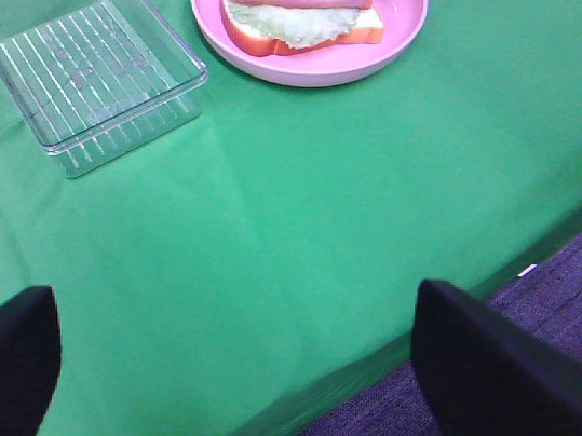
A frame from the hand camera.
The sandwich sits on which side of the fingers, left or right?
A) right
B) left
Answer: A) right
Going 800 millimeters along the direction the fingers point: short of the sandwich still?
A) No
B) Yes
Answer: A) No
